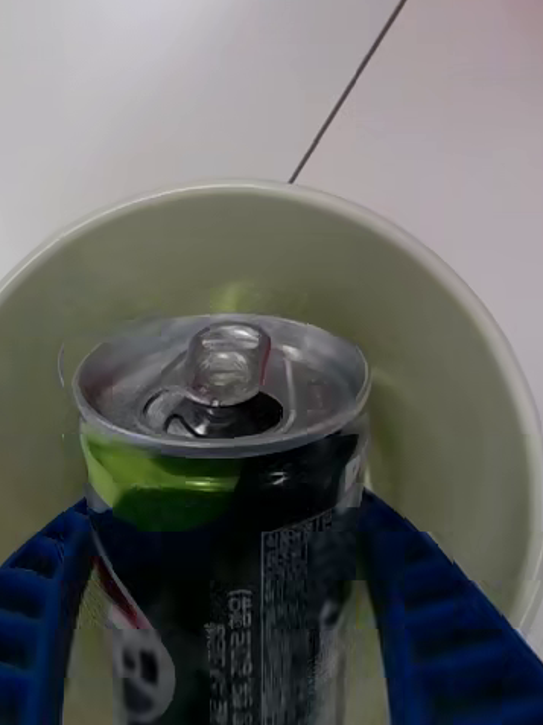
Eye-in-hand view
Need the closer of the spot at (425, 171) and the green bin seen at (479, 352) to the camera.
The green bin seen at (479, 352)
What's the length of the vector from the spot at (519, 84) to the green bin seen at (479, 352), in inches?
About 14.8 inches
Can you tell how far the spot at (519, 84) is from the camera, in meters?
About 0.481 meters
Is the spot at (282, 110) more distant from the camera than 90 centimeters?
No
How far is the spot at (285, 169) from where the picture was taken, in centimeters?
About 47.2 centimeters
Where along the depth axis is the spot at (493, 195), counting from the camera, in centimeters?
About 45.7 centimeters
